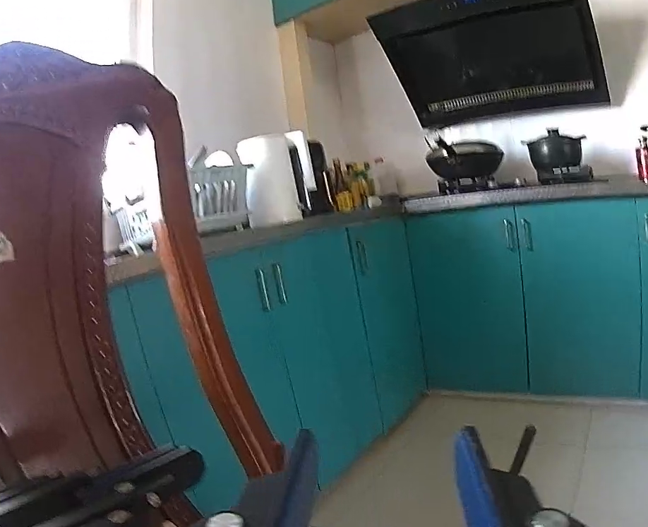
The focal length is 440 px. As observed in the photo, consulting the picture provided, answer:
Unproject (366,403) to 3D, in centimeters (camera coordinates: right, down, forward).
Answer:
(13.3, 44.6, 134.1)

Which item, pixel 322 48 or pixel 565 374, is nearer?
pixel 565 374

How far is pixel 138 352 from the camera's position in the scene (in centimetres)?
76.3

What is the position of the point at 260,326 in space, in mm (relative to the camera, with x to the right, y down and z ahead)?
(-154, 145, 1023)

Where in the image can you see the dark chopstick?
(524, 446)

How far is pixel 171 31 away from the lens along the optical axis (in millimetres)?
1499

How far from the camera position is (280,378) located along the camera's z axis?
1054mm

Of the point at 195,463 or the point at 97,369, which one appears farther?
the point at 97,369

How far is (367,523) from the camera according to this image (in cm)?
100.0

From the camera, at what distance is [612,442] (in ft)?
3.44

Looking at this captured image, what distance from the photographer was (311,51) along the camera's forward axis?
6.920ft

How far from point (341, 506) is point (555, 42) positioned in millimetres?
1854

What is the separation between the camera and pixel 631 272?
115.9 centimetres

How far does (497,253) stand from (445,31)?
982 mm

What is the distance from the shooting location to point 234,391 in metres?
0.41

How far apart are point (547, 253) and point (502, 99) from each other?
79.9cm

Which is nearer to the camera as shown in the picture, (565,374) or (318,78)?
(565,374)

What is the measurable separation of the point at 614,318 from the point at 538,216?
0.44 meters
